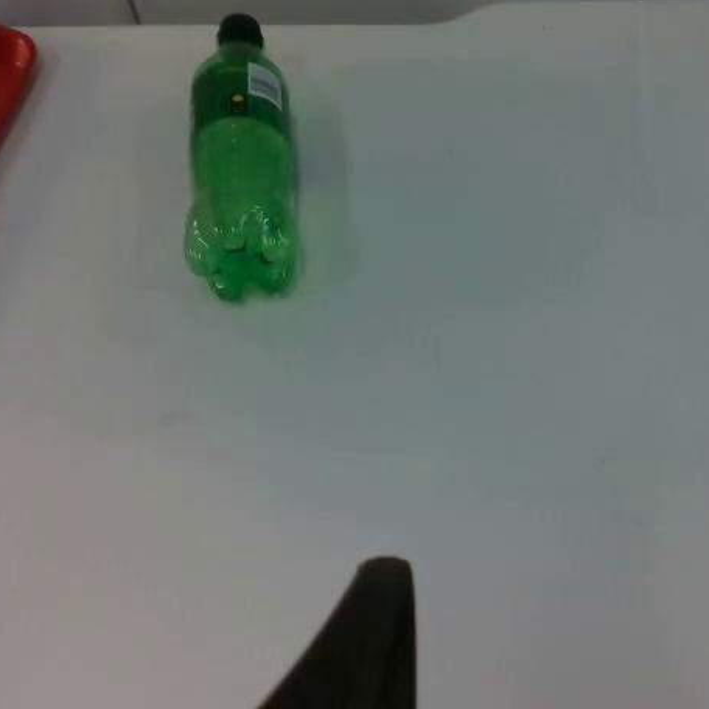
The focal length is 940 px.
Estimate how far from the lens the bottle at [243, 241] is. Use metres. approximately 0.51m
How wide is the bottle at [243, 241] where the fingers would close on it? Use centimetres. approximately 6cm
